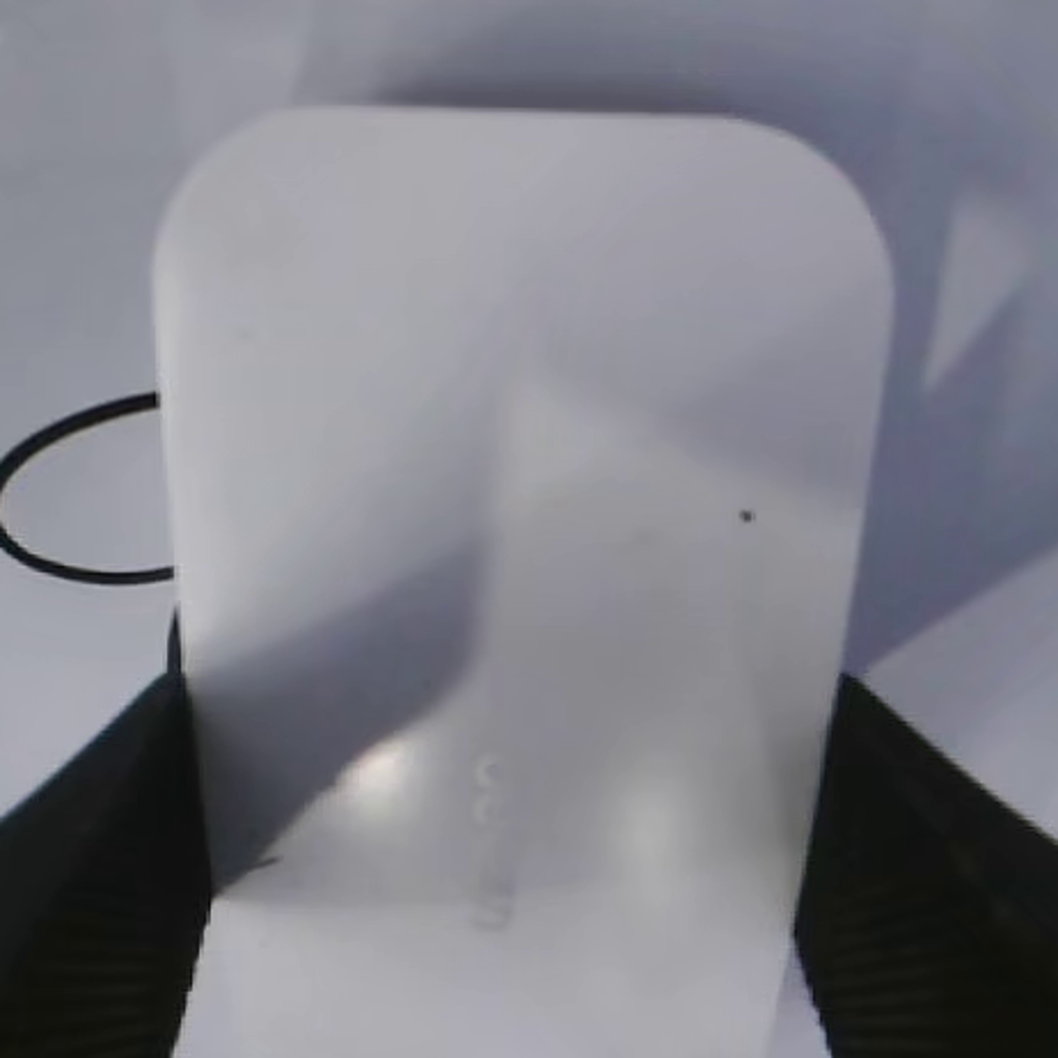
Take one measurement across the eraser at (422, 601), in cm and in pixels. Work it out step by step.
Actual size ~ 6.3 cm
Endpoints: (177, 601), (848, 601)
Size in pixels = 848 - 177 = 671 px
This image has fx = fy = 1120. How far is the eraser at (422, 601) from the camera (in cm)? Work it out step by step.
Depth = focal length * actual size / size in pixels = 1120 * 6.3 / 671 = 10.5 cm
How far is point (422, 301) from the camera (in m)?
0.098
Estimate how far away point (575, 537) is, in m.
0.104
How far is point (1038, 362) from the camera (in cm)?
12.5
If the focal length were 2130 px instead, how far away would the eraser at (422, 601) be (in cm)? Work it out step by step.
Depth = focal length * actual size / size in pixels = 2130 * 6.3 / 671 = 20.0 cm
